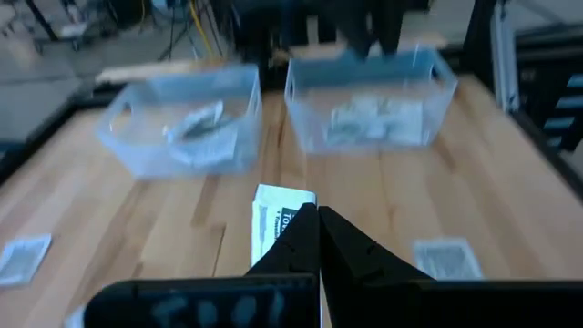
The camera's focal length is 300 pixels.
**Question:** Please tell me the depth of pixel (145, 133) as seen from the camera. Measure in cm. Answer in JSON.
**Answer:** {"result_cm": 44.9}

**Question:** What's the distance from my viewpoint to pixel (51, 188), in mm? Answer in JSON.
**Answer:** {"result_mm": 409}

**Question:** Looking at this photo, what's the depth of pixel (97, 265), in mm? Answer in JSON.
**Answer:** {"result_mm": 307}

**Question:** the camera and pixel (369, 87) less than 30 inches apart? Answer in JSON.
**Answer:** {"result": true}

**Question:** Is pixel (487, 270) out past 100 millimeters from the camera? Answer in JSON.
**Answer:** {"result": true}

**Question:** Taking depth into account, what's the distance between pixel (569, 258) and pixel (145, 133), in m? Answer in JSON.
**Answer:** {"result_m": 0.522}

